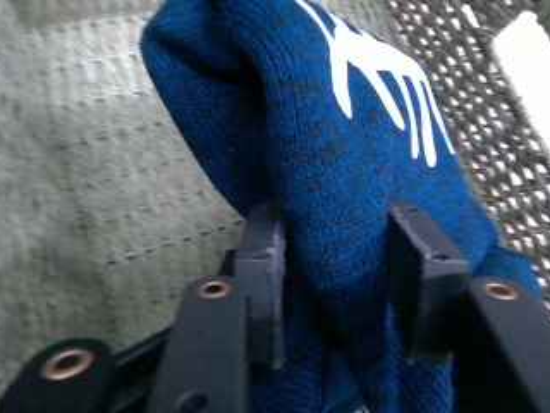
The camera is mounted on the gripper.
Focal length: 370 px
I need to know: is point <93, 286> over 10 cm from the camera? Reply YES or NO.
YES.
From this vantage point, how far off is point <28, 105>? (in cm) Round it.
20 cm.
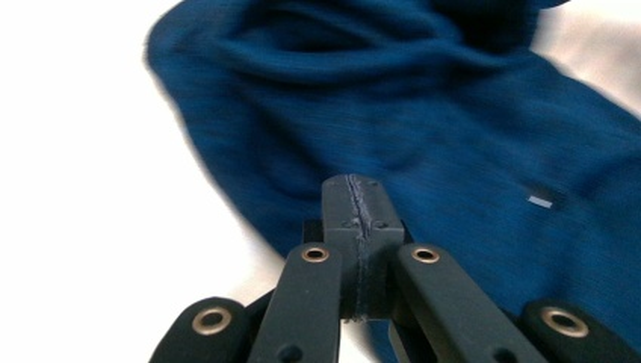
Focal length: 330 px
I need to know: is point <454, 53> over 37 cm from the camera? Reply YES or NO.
NO.
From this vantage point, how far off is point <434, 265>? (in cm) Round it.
7 cm.
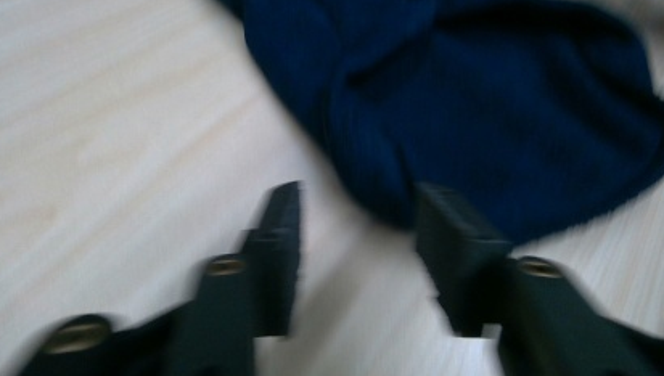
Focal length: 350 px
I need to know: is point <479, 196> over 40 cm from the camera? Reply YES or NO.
NO.
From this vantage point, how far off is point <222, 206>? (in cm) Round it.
15 cm.
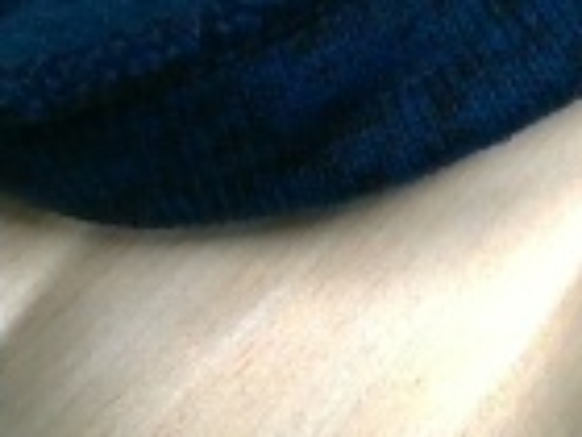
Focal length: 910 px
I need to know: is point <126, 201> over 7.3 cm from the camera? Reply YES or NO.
YES.
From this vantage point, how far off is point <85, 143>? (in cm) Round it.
9 cm.
